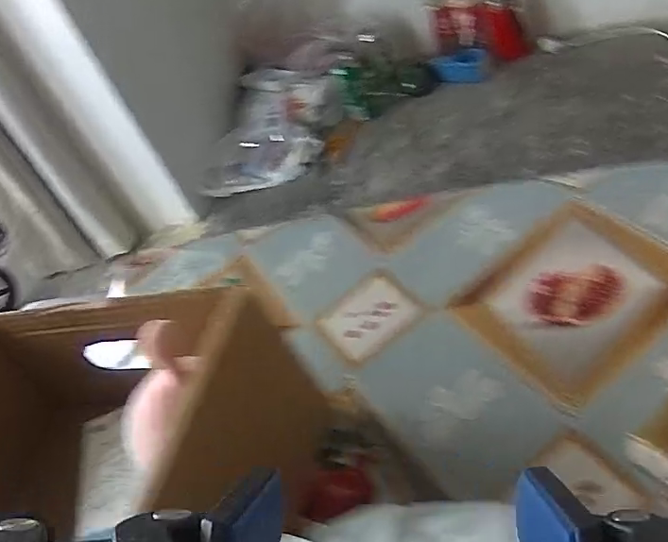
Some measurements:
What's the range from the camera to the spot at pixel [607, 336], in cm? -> About 41.2 centimeters.
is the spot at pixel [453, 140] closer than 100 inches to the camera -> yes
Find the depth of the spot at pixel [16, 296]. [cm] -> 188.4 centimeters.
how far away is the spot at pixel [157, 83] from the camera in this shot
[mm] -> About 1639 millimeters.
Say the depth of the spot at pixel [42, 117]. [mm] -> The depth is 1577 millimeters.
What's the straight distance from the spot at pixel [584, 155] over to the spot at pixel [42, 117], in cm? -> About 122.7 centimeters, straight-line.
